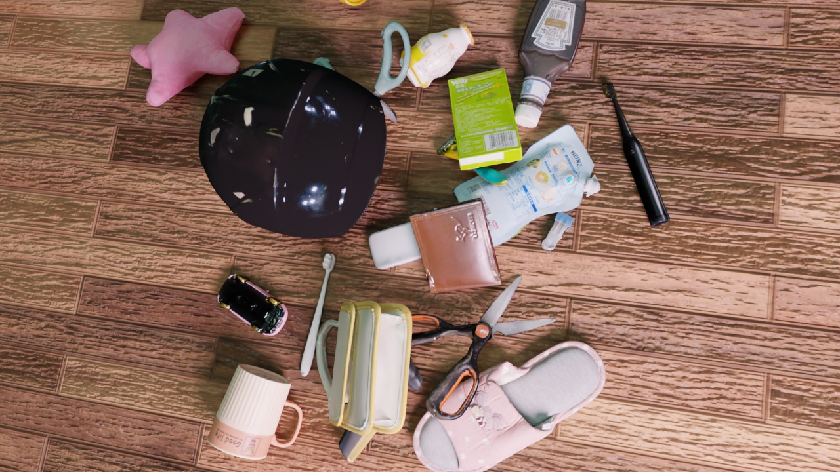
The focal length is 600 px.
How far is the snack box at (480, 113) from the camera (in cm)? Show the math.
Edges: (476, 73), (493, 165)
True span ≈ 13.0 cm
Span in pixels = √((493 − 476)² + (165 − 73)²) = 94 px
Depth = focal length × true span / span in pixels = 600 × 13.0 / 94 = 83.0 cm
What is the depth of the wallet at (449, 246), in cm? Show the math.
Edges: (446, 207), (466, 289)
True span ≈ 11.5 cm
Span in pixels = √((466 − 446)² + (289 − 207)²) = 84 px
Depth = focal length × true span / span in pixels = 600 × 11.5 / 84 = 82.1 cm
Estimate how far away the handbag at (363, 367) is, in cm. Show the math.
Edges: (363, 300), (363, 434)
True span ≈ 17.5 cm
Span in pixels = 434 − 300 = 134 px
Depth = focal length × true span / span in pixels = 600 × 17.5 / 134 = 78.4 cm
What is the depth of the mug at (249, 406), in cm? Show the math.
Edges: (276, 373), (241, 458)
True span ≈ 12.8 cm
Span in pixels = √((276 − 241)² + (458 − 373)²) = 92 px
Depth = focal length × true span / span in pixels = 600 × 12.8 / 92 = 83.5 cm
